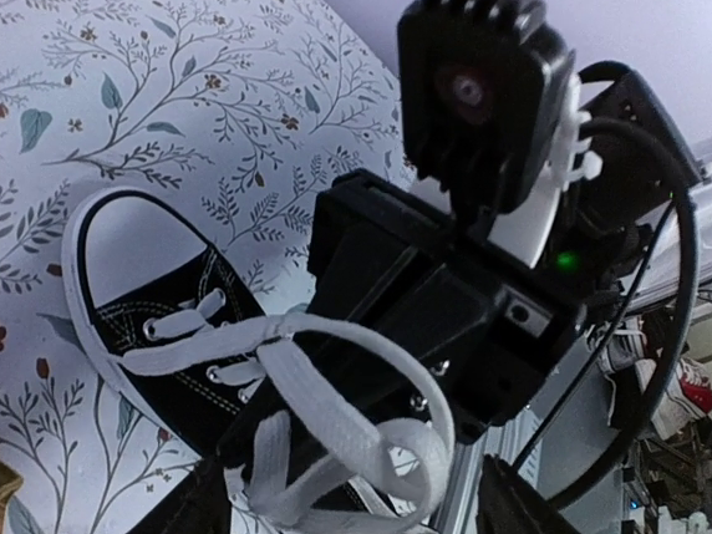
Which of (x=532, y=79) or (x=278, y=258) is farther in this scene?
(x=278, y=258)

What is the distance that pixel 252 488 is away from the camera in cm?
8.9

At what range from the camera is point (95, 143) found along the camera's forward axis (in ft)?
0.69

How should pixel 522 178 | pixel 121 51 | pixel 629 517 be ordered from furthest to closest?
pixel 629 517 → pixel 121 51 → pixel 522 178

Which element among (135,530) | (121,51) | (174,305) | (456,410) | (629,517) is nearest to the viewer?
(135,530)

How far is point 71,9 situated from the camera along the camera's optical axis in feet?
0.73

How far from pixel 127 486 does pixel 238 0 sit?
42.8 centimetres

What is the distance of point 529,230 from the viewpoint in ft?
0.41

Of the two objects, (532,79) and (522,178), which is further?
(522,178)

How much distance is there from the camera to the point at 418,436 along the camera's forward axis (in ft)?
0.29

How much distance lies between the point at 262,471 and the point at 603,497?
0.68 metres

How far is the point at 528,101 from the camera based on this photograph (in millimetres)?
75

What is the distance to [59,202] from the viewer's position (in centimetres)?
18.5

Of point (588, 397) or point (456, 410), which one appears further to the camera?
point (588, 397)

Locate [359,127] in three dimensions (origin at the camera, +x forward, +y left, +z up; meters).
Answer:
(0.416, -0.003, 0.142)

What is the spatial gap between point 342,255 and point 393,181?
31.2 cm

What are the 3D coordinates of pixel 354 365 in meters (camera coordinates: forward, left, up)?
(0.106, 0.000, -0.025)

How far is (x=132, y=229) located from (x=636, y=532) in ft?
2.82

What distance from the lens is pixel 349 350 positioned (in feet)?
0.36

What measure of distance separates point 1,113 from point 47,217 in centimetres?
7.4

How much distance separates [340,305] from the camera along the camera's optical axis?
0.382 ft

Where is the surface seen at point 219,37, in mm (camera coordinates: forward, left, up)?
(323, 119, 201)

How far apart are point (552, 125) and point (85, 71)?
0.28 m
